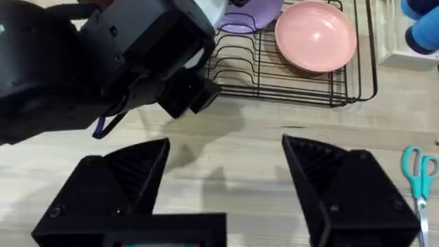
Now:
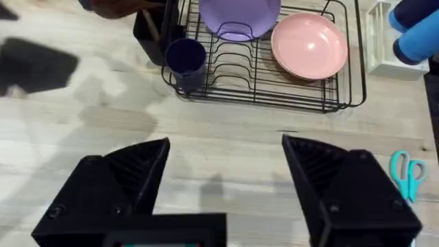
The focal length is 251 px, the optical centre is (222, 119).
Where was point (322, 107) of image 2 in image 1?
[330, 101]
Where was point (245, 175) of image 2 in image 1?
[250, 174]
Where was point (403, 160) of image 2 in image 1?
[416, 155]
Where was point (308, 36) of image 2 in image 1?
[314, 25]
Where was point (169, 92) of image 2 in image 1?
hidden
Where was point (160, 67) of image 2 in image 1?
hidden
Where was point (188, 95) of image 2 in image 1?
hidden
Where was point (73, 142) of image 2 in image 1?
[72, 142]
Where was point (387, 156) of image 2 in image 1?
[399, 151]
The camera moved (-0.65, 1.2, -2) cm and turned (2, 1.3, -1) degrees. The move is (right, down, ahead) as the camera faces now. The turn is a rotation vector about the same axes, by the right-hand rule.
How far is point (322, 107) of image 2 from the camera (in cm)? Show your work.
Same point in image 1: (330, 101)
Lens distortion: small
Without the rotation = (330, 101) rotated by (-2, -1.3, 1) degrees = (323, 112)
Shift in y = 112 - 107 = 5 px, too small to triangulate
Depth ~ 56.1 cm
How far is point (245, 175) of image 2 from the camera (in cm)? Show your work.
Same point in image 1: (250, 174)
Lens distortion: small
Without the rotation = (250, 174) rotated by (-2, -1.3, 1) degrees = (243, 184)
Shift in y = 184 - 175 = 9 px, too small to triangulate
Depth ~ 51.7 cm
